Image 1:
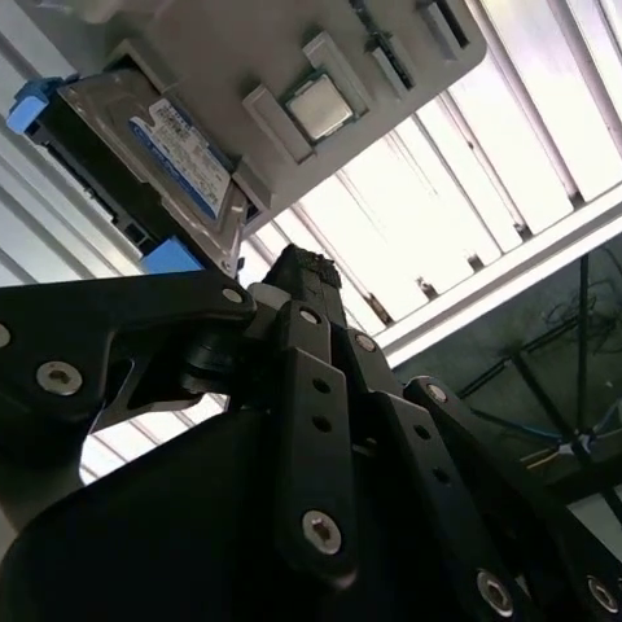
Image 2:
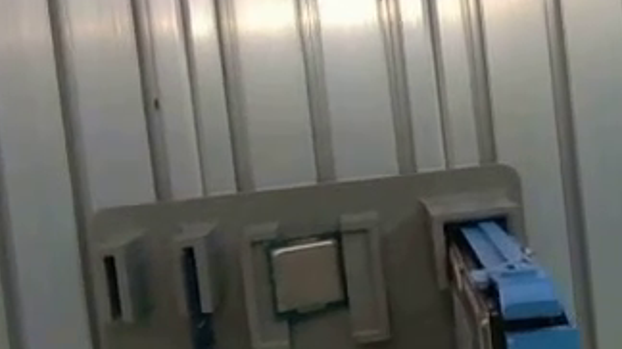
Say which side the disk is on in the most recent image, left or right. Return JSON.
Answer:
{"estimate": "right"}
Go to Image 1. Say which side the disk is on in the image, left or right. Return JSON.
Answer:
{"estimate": "left"}
